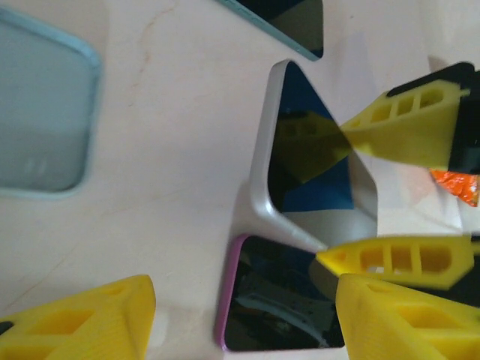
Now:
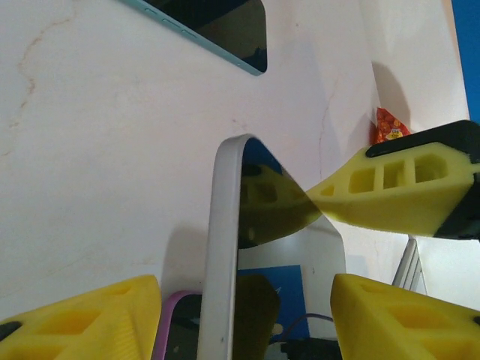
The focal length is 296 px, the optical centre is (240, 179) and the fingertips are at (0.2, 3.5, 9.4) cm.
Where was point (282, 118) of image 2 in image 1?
[335, 101]
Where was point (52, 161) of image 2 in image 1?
[158, 115]
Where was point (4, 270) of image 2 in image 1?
[128, 190]
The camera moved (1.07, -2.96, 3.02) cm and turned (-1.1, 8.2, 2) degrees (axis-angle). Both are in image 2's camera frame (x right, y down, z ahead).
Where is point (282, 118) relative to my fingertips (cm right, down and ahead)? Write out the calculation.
Same point in image 1: (335, 101)
Lens distortion: small
Without the rotation = (335, 101) rotated by (1.1, -8.2, -2) degrees = (288, 95)
Shift in y = 95 - 118 = -23 px
Pixels from centre = 95 - 179 = -84 px
Depth = (focal length * move down - pixels from centre * move ahead) / shift = (296 * (-2.96) - (-84) * 3.02) / (-23) = (-876.16 - (-253.68)) / (-23) = -622.48 / (-23) = 27.1 cm
Right of the camera = (x - centre x) * depth / focal length = (282 - 240) * 27.1 / 296 = 3.8 cm
Down from the camera = (y - centre y) * depth / focal length = (118 - 179) * 27.1 / 296 = -5.6 cm
From the fingertips = (right, down, depth) - fingertips = (3.8, -5.6, 27.1) - (0.2, 3.5, 9.4) = (3.6, -9.1, 17.7) cm
Between the fingers? no
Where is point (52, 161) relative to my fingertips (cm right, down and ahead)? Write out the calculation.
Same point in image 1: (158, 115)
Lens distortion: small
Without the rotation = (158, 115) rotated by (1.1, -8.2, -2) degrees = (107, 109)
Shift in x = 107 - 52 = 55 px
Pixels from centre = 107 - 240 = -133 px
Depth = (focal length * move right - pixels from centre * move ahead) / shift = (296 * 1.07 - (-133) * 3.02) / 55 = (316.72 - (-401.66)) / 55 = 718.38 / 55 = 13.1 cm
Right of the camera = (x - centre x) * depth / focal length = (52 - 240) * 13.1 / 296 = -8.3 cm
Down from the camera = (y - centre y) * depth / focal length = (161 - 179) * 13.1 / 296 = -0.8 cm
From the fingertips = (right, down, depth) - fingertips = (-8.3, -0.8, 13.1) - (0.2, 3.5, 9.4) = (-8.5, -4.3, 3.7) cm
Between the fingers? no
